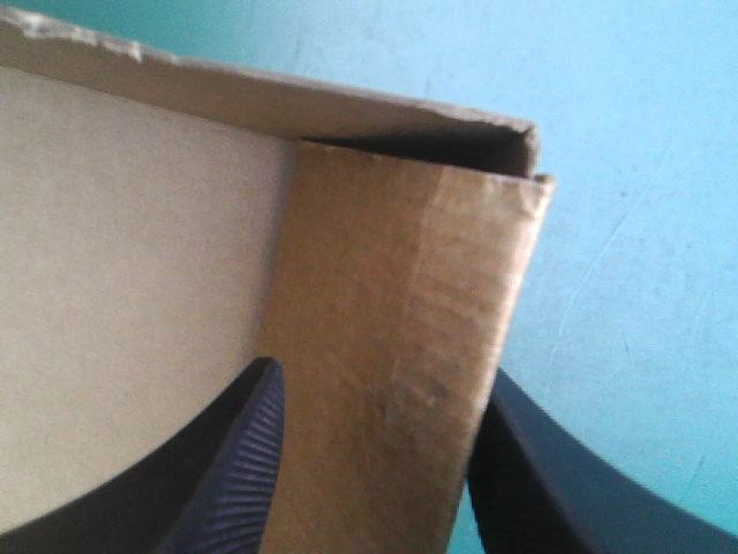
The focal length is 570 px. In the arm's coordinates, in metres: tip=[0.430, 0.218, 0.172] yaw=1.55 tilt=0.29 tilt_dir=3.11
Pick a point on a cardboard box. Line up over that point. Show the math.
Cardboard box: pixel (205, 216)
Where the gripper would land: (369, 324)
Error right in the image: about -0.057 m
Error up in the image: about 0.038 m
Image right, in the arm's axes = (cos(yaw), sin(yaw)) = (cos(1.55), sin(1.55)) = (0.021, 1.000)
Image up, in the arm's axes = (-sin(yaw), cos(yaw)) = (-1.000, 0.021)
Move = error right * image right + error up * image up = -0.057 * (0.021, 1.000) + 0.038 * (-1.000, 0.021) = (-0.039, -0.056) m
New position = tip + move = (0.430, 0.218) + (-0.039, -0.056) = (0.391, 0.162) m
Length of the move = sqrt((-0.039)^2 + (-0.056)^2) = 0.068 m
Lined up before moving (within 0.02 m)? 0.068 >= 0.02, so no
